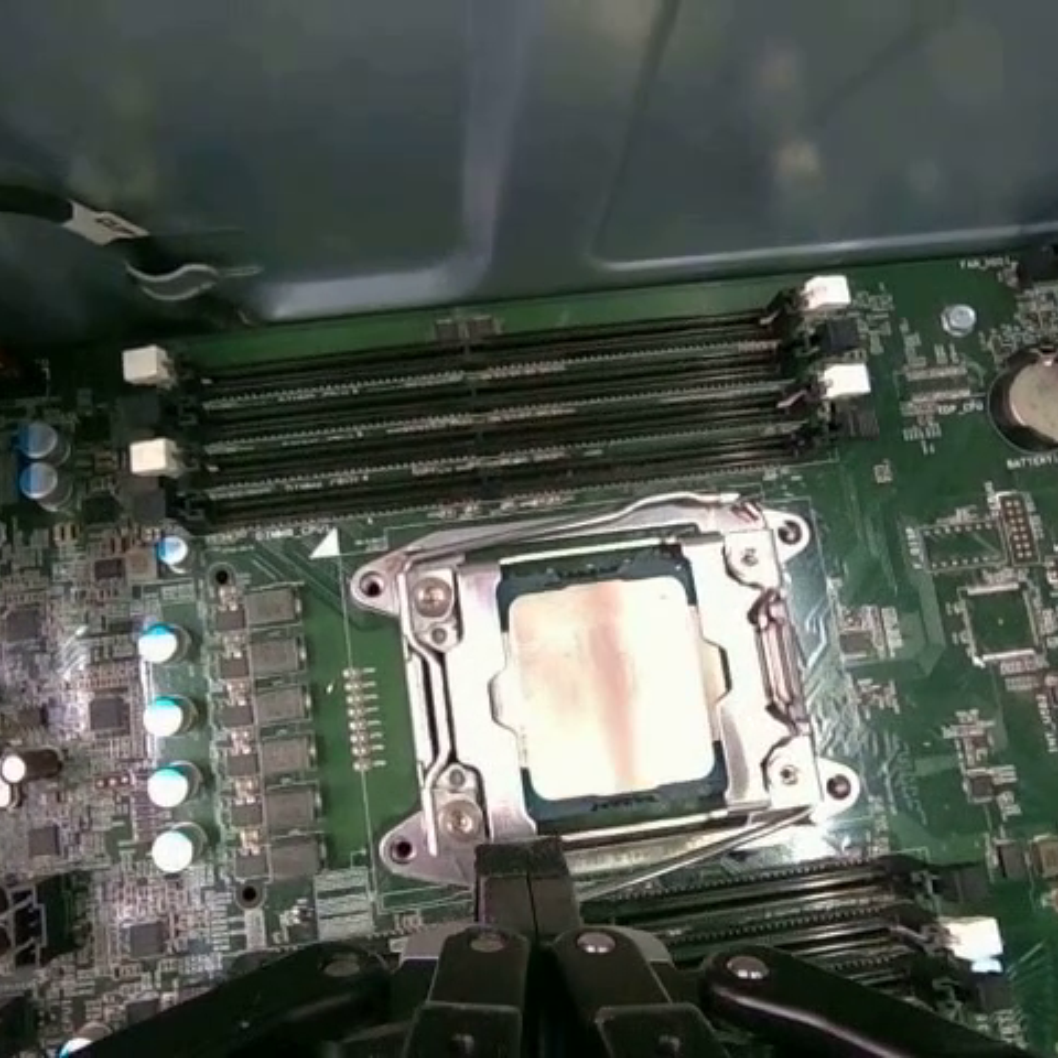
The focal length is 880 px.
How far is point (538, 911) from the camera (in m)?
0.130
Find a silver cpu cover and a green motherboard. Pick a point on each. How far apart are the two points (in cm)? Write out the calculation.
Silver cpu cover: at (585, 688), depth ≈ 18.1 cm
Green motherboard: at (981, 578), depth ≈ 19.8 cm
Difference in the image plane ≈ 9.6 cm
Depth difference = 19.8 - 18.1 = 1.7 cm
Straight-line distance = sqrt(difference in the image plane^2 + depth difference^2) = sqrt(9.6^2 + 1.7^2) = 9.7 cm
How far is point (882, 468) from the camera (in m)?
0.201
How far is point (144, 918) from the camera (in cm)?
17.7
